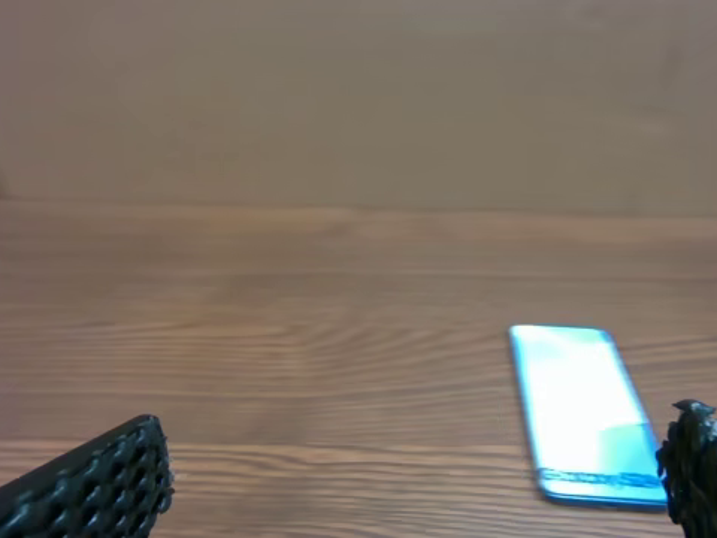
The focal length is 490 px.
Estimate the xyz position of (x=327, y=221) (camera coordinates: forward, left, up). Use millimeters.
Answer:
(587, 35, 56)

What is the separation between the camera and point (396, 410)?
1.067ft

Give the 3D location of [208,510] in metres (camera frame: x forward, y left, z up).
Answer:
(0.270, 0.081, -0.131)

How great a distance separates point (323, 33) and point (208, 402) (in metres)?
0.399

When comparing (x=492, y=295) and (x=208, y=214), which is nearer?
(x=492, y=295)

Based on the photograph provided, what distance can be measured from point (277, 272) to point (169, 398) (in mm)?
174

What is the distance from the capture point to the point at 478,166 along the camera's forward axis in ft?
1.921

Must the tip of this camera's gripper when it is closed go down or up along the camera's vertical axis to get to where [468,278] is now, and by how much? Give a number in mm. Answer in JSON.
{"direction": "up", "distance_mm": 24}

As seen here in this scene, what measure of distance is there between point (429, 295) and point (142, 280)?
0.902ft

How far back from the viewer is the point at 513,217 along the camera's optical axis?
58.8cm

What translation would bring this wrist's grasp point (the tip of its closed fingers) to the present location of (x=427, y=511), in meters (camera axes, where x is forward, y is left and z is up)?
(0.166, -0.030, -0.098)

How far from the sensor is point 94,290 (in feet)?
1.540

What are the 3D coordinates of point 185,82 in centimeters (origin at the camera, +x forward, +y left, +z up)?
(56.8, 19.4, 21.1)

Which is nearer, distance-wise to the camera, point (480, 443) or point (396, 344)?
point (480, 443)

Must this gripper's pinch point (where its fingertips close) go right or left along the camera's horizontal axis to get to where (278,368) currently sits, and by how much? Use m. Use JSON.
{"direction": "left", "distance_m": 0.066}

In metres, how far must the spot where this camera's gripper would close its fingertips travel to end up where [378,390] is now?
0.252

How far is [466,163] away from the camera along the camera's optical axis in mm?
585

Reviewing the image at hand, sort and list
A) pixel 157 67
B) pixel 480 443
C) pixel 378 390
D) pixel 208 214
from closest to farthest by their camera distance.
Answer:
pixel 480 443, pixel 378 390, pixel 157 67, pixel 208 214

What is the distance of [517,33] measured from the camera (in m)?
0.510

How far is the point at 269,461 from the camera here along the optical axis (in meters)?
0.296

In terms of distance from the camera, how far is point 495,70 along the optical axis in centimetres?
53.1

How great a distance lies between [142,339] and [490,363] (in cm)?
27.5

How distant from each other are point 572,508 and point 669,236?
40.7cm

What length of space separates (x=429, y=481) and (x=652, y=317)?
0.859 ft

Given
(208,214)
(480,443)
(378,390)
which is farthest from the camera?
(208,214)

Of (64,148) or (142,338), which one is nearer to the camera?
(142,338)

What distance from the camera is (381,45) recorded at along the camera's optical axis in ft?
1.739
